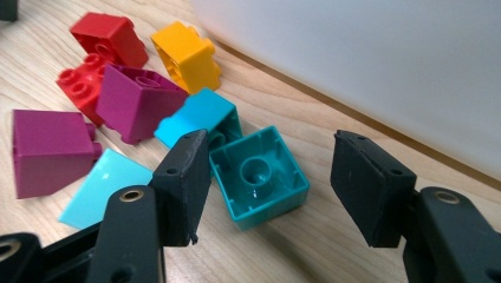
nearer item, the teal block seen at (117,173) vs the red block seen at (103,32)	The teal block
